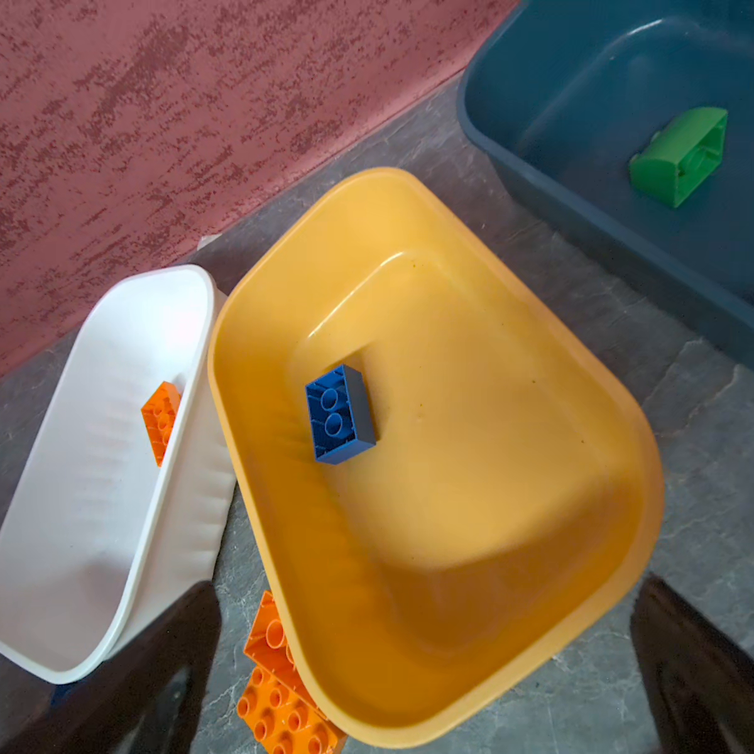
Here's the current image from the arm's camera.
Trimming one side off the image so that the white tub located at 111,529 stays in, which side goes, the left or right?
Right.
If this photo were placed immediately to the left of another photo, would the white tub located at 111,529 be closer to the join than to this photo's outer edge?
No.
